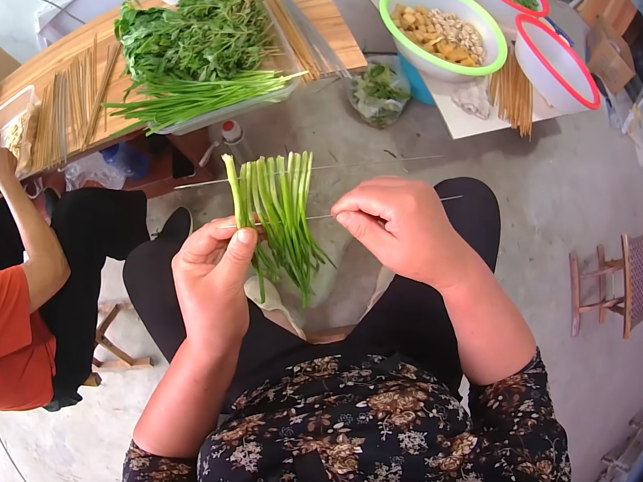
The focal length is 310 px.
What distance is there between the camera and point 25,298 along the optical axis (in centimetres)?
33.4

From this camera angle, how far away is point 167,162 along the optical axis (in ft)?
2.874

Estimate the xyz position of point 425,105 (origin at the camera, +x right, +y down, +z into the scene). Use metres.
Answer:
(0.406, -0.475, 1.023)

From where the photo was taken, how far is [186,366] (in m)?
0.263

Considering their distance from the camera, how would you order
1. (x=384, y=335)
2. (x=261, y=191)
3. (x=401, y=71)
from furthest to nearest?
(x=401, y=71), (x=384, y=335), (x=261, y=191)

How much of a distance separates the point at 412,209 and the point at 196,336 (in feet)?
0.710

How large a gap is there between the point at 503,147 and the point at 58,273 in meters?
1.411

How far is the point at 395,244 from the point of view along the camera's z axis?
261 millimetres

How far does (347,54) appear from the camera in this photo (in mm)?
522

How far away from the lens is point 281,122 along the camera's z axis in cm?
100.6

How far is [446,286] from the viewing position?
10.86 inches

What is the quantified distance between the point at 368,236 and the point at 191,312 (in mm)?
169

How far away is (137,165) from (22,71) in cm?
58.7

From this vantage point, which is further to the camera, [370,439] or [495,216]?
[495,216]

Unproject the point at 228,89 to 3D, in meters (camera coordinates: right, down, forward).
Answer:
(-0.154, -0.266, 0.476)

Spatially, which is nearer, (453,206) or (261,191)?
(261,191)

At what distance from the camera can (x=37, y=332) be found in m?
0.427

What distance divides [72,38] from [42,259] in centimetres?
73.1

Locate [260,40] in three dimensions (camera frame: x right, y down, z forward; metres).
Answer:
(-0.094, -0.368, 0.475)

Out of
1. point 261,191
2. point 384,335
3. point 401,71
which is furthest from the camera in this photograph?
point 401,71

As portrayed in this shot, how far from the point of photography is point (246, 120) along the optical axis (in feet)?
3.327

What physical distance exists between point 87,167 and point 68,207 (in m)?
0.465
